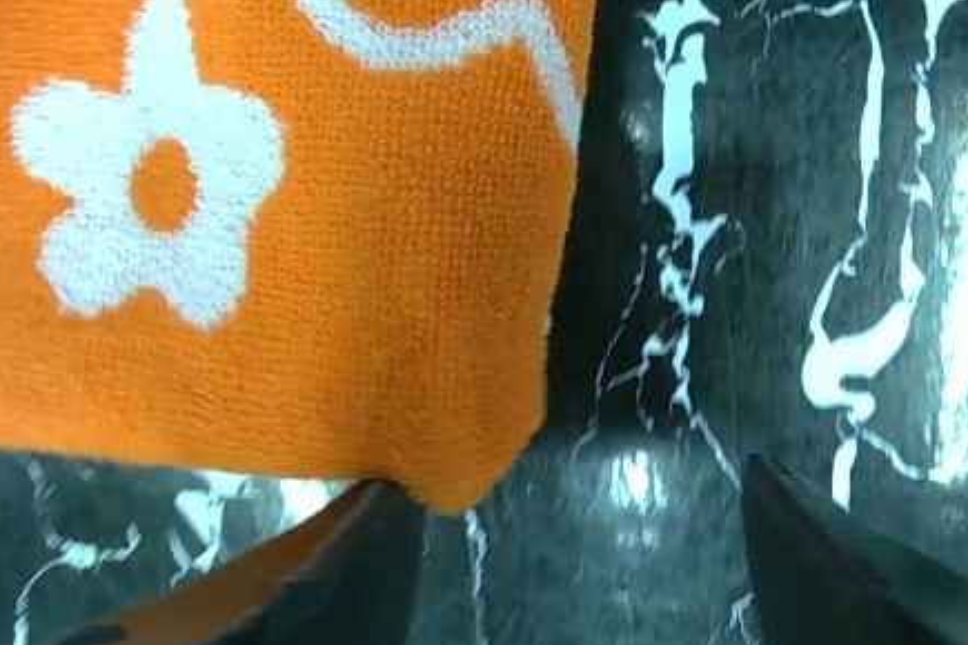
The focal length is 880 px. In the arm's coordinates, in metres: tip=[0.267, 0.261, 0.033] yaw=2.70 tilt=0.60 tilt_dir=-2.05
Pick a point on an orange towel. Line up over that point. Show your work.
Orange towel: at (230, 87)
Where the gripper would land: (580, 430)
Gap right in the image ≈ -0.050 m
Gap up in the image ≈ 0.064 m
Image right, in the arm's axes = (cos(yaw), sin(yaw)) = (cos(2.70), sin(2.70)) = (-0.904, 0.427)
Image up, in the arm's axes = (-sin(yaw), cos(yaw)) = (-0.427, -0.904)
Move = gap right × image right + gap up × image up = -0.050 × (-0.904, 0.427) + 0.064 × (-0.427, -0.904) = (0.018, -0.079) m
Goal = tip + move = (0.267, 0.261) + (0.018, -0.079) = (0.285, 0.182) m
Distance to move = √(0.018² + (-0.079)²) = 0.081 m
Lined up before moving (within 0.02 m)? 0.081 ≥ 0.02, so no
